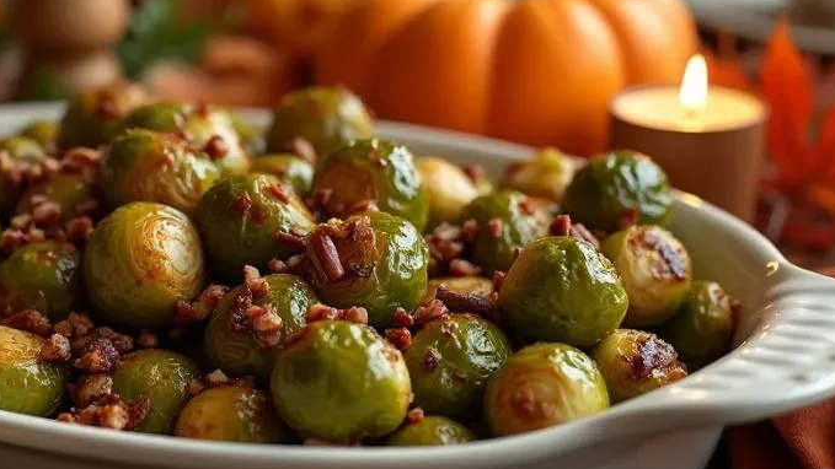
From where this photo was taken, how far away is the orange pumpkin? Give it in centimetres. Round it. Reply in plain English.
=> Around 84 centimetres.
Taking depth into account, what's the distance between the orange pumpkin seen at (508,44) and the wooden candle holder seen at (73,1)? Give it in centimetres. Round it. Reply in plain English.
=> Best guess: 17 centimetres.
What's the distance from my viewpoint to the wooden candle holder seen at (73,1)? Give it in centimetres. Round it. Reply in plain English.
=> The depth is 88 centimetres.
